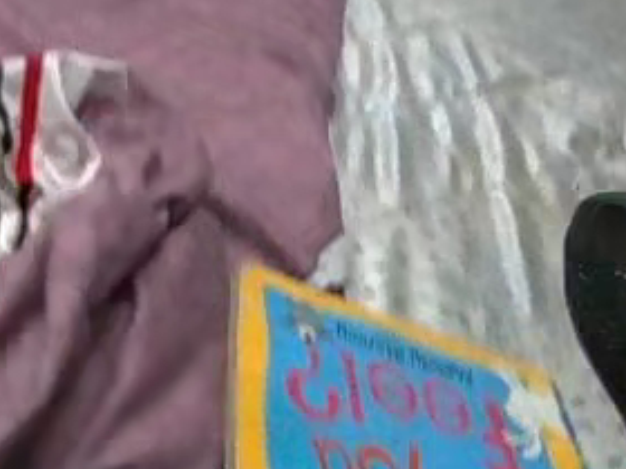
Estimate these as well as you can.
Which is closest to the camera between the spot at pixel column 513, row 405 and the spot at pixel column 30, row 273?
The spot at pixel column 30, row 273

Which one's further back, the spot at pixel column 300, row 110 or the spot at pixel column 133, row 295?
The spot at pixel column 300, row 110

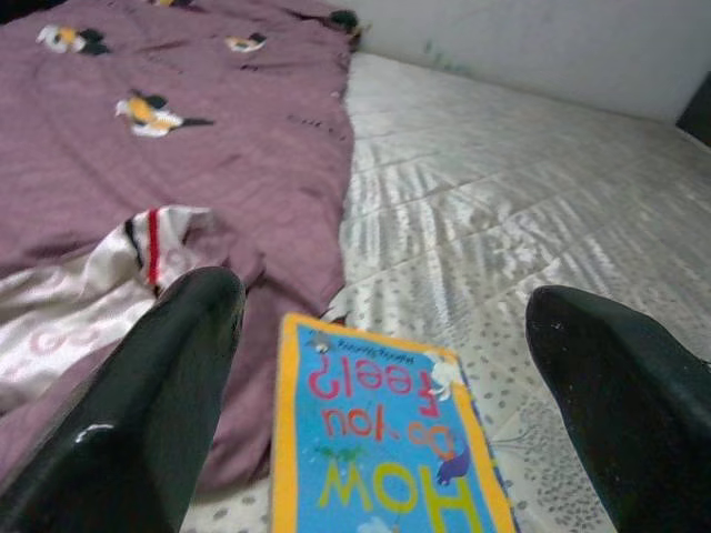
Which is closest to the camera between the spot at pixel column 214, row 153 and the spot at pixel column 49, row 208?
The spot at pixel column 49, row 208

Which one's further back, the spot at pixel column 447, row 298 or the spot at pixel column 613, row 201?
The spot at pixel column 613, row 201

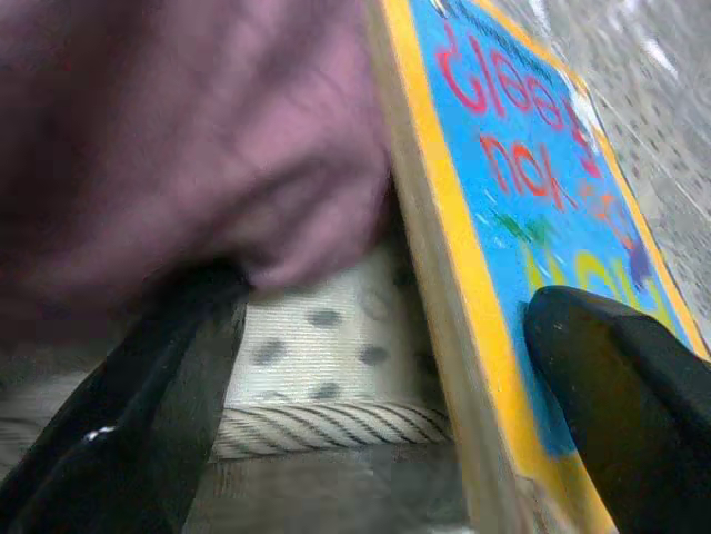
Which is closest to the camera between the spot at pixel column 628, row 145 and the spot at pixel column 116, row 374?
The spot at pixel column 116, row 374

